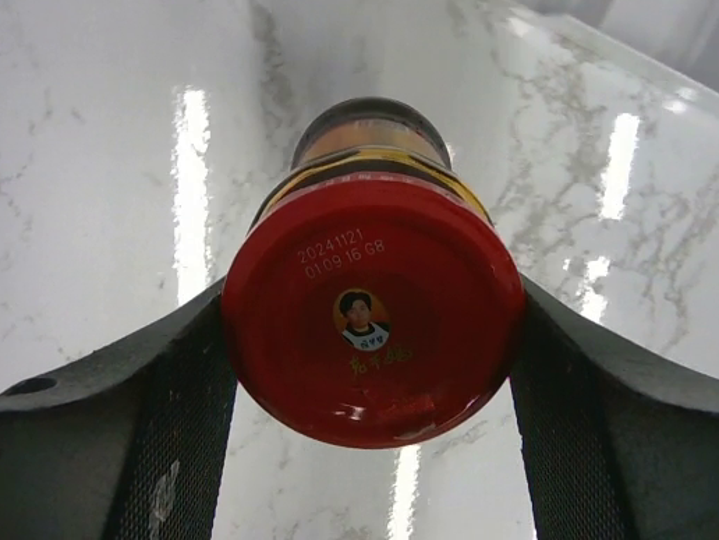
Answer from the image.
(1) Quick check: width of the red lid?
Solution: Around 2.5 inches.
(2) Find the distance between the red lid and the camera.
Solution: Around 4.4 inches.
